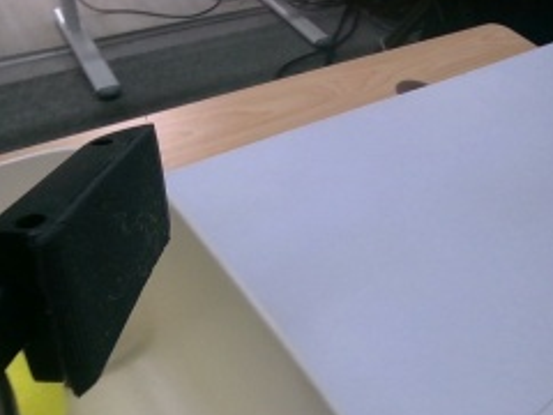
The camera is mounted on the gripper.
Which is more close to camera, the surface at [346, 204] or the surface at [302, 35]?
surface at [346, 204]
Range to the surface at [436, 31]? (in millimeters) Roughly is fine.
1592
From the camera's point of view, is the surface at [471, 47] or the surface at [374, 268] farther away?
surface at [471, 47]
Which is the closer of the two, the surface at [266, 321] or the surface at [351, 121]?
surface at [266, 321]
